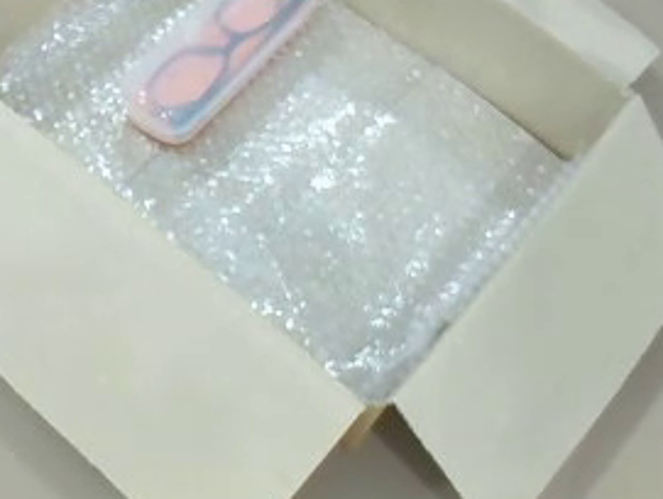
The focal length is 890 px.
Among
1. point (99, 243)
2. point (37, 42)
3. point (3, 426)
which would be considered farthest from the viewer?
point (37, 42)

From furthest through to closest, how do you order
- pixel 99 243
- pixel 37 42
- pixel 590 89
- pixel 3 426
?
pixel 37 42, pixel 590 89, pixel 3 426, pixel 99 243

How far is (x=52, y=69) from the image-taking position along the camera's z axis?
0.58 m

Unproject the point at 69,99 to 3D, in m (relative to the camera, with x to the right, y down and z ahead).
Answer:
(-0.176, -0.105, 0.582)

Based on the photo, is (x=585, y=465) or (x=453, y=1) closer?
(x=585, y=465)

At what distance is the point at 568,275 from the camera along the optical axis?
0.48 meters

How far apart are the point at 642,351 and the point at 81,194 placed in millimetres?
343

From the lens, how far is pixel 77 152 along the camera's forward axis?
0.56 metres

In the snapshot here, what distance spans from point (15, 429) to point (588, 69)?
414mm

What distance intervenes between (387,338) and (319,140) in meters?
0.14

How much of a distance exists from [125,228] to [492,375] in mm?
205

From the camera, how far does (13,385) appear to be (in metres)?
0.48

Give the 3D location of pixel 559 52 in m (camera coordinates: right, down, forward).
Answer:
(0.145, -0.123, 0.538)

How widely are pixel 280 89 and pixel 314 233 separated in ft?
0.36

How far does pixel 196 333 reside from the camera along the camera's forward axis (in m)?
0.44

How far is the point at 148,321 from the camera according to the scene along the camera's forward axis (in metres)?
0.45

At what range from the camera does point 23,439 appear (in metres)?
0.50

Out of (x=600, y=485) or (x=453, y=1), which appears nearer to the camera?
(x=600, y=485)

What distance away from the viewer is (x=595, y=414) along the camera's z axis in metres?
0.50

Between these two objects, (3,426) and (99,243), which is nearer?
(99,243)

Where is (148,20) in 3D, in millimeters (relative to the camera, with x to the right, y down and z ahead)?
(-127, -165, 612)

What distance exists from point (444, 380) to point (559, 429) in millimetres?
97

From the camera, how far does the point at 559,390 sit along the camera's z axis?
479 millimetres
